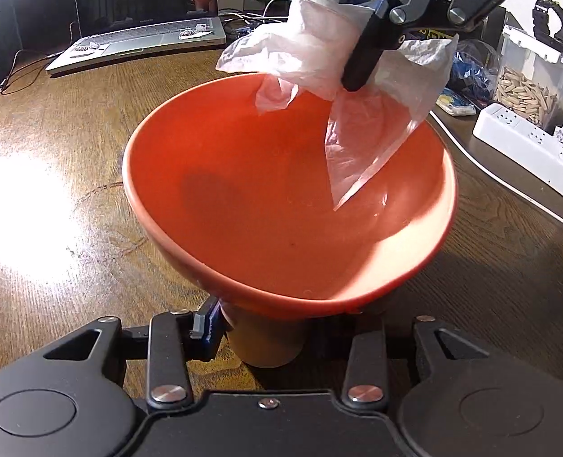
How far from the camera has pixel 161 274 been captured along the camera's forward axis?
0.183m

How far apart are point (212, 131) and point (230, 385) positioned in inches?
4.88

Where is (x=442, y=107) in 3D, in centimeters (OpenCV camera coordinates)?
(19.9, -14.6, 35.7)

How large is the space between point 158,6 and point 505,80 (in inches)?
27.08

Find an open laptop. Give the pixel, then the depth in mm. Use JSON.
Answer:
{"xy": [142, 10], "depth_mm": 577}

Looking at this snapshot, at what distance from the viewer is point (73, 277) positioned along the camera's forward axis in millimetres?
175

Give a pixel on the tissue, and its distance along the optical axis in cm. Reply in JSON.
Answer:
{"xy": [327, 54], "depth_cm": 13.8}

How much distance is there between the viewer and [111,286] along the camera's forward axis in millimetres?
174

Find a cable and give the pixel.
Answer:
[503, 184]

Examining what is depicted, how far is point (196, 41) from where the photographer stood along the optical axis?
1.539ft

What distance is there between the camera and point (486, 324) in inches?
6.53

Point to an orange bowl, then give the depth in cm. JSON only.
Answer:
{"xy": [286, 207], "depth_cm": 17.7}

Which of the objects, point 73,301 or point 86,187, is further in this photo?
point 86,187

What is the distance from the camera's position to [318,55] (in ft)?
0.453

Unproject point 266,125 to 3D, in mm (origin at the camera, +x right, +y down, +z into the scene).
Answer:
(-8, -57, 181)

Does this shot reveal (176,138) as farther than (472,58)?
No

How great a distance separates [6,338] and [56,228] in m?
0.091

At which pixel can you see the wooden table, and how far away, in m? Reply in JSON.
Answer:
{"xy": [34, 189], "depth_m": 0.230}

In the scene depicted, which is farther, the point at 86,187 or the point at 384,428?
the point at 86,187

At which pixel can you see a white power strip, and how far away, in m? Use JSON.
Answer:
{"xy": [547, 149], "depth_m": 0.259}

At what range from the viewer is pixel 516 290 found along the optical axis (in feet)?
0.596

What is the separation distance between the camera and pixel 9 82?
1.436 feet

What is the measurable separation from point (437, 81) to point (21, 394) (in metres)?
0.191
